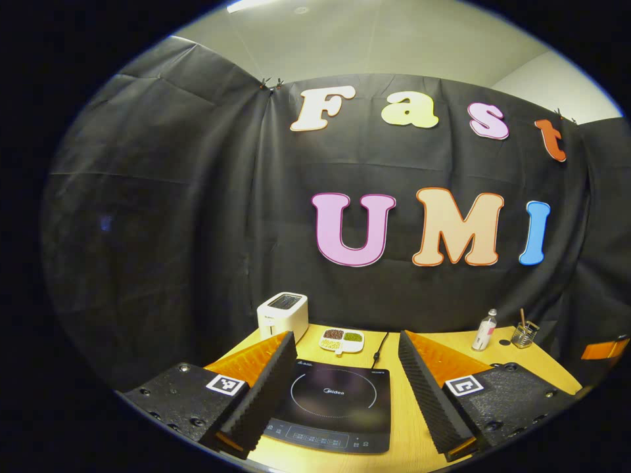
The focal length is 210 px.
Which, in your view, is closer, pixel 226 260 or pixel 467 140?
pixel 467 140

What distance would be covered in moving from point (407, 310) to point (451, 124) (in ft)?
2.735

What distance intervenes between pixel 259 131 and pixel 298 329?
3.396 feet

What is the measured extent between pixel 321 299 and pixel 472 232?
0.627m

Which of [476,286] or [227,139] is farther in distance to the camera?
[227,139]

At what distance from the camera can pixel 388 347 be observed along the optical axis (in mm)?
593

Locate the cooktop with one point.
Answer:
(329, 407)

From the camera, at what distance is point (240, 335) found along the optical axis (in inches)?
34.40

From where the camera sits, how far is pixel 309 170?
0.786m

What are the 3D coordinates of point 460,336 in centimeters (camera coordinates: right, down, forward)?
(55.0, 45.2, 59.0)

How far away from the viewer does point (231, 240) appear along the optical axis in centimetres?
87.4

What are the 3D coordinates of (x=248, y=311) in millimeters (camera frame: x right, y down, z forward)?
(-327, 392, 904)

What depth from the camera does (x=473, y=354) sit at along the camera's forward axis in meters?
0.449

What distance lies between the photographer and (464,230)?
1.897 ft

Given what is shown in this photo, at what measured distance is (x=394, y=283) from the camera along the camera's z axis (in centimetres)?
67.9

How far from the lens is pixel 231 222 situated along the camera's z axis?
870 millimetres

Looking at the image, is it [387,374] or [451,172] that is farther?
[451,172]

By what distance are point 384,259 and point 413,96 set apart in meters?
0.787
